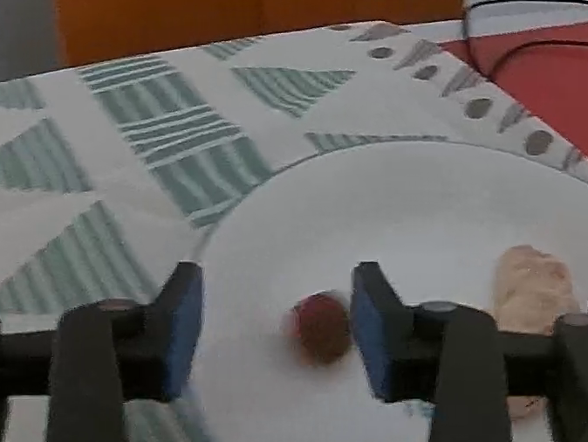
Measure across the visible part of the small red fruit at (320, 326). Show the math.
Actual size: about 2.6 cm
Opposite edges: (316, 293), (325, 366)
Size in the image = sqrt((325 - 316)^2 + (366 - 293)^2) = 74 px
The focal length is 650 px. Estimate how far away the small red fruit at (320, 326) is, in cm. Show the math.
Depth = focal length * actual size / size in the image = 650 * 2.6 / 74 = 22.8 cm
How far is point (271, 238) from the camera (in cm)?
24.7
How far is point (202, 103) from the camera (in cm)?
37.3
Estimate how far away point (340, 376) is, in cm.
22.1
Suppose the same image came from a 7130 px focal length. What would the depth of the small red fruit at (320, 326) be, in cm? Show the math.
Depth = focal length * actual size / size in the image = 7130 * 2.6 / 74 = 250.5 cm
